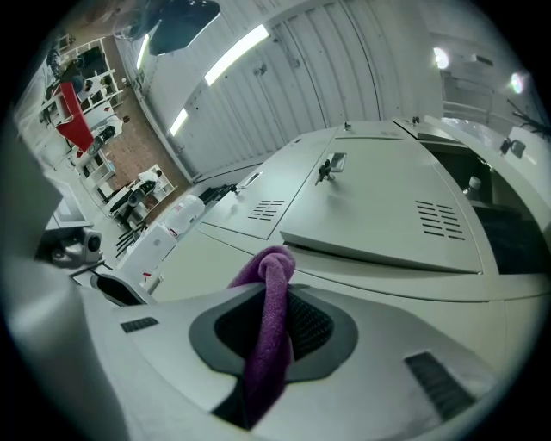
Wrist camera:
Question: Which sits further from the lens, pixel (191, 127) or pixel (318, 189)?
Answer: pixel (191, 127)

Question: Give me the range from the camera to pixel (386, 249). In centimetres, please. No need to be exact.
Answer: 11 cm

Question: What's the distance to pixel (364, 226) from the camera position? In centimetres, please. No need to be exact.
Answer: 13 cm

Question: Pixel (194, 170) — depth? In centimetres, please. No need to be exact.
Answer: 370 cm

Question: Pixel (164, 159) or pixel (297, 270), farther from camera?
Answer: pixel (164, 159)

